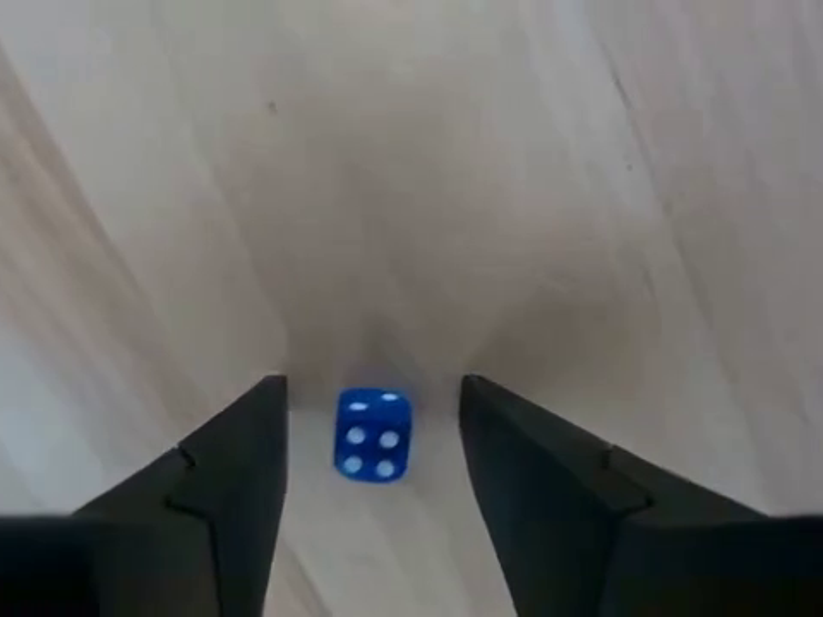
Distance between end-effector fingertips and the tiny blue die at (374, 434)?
roughly 0.7 centimetres
